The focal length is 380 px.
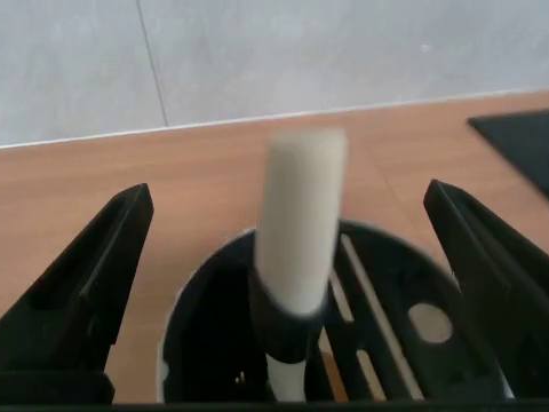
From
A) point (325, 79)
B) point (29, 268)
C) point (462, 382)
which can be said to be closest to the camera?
point (462, 382)

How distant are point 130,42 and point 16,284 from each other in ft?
1.239

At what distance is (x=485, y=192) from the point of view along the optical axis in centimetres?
53.8

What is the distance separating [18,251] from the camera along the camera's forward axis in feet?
1.392

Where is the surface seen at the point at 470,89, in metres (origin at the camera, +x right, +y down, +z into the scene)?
(0.396, -0.234, 0.750)

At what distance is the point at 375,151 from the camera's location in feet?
1.982

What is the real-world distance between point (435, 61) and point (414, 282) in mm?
629

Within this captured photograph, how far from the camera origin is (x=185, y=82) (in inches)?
24.25

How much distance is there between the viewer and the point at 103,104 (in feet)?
2.017

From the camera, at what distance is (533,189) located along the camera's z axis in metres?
0.541

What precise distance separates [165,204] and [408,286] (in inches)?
14.82

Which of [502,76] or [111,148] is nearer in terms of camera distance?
[111,148]

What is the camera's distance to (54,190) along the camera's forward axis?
19.69 inches

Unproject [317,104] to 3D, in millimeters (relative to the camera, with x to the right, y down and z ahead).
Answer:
(81, -190, 697)

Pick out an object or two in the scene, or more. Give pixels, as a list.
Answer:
- cream-handled utensil (300, 218)

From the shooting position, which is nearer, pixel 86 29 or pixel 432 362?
pixel 432 362

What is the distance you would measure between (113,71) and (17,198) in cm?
24.2

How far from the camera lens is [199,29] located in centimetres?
56.2
